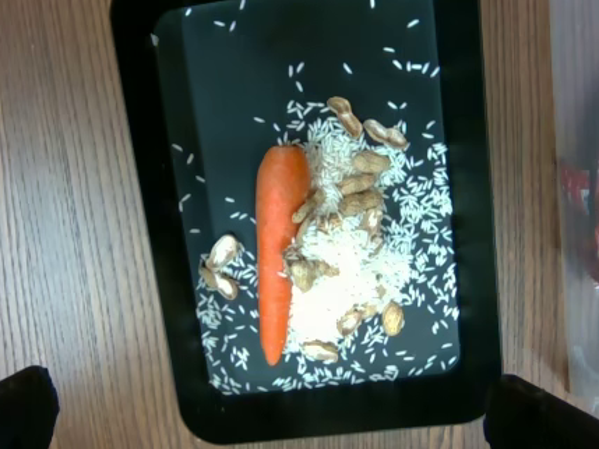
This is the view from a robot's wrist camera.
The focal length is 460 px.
The spot at x=349, y=59 is how far from the camera, in meters? -> 0.271
The spot at x=122, y=214 is how far from the camera, in meters? -> 0.285
The spot at x=126, y=234 is how far from the camera, in meters? -> 0.287
The spot at x=359, y=154 is how far from the camera, in meters? -> 0.276
The spot at x=171, y=445 is how far from the camera, in meters? -> 0.309
The spot at x=490, y=308 is how far from the camera, in meters? -> 0.292
Depth to the spot at x=472, y=392, please. (Unit: meters) -> 0.298
Compute the norm of the vector from the spot at x=490, y=308 to the spot at x=171, y=445. (Unit: meters) -> 0.235
